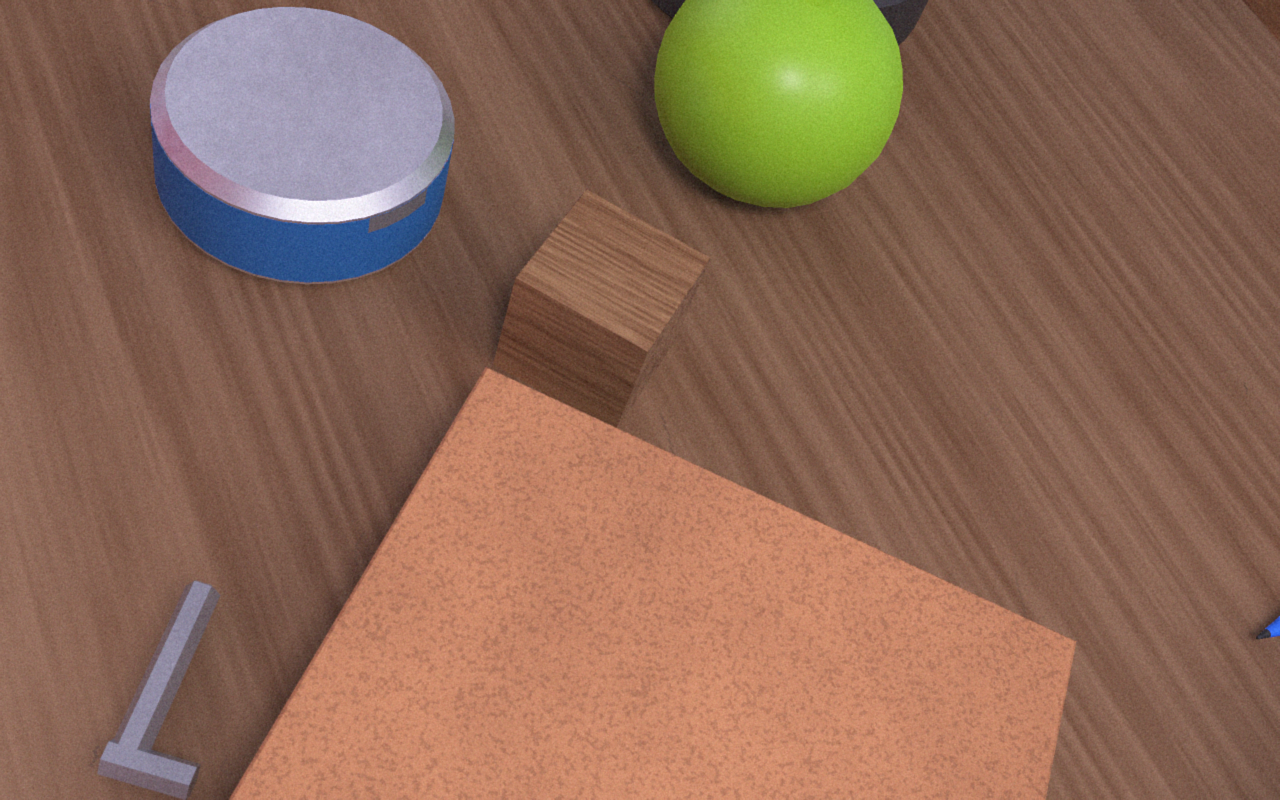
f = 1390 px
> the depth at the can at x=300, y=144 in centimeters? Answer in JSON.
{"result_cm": 38.6}
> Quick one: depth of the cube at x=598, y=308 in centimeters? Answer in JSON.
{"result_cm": 37.1}
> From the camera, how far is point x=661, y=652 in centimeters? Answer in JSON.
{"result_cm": 31.9}
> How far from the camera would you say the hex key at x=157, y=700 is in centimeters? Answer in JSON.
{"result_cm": 31.8}
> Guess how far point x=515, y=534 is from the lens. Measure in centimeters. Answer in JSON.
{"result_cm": 32.7}
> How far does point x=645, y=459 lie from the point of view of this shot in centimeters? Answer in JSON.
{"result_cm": 34.8}
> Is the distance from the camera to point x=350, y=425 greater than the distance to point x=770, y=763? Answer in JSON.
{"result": true}
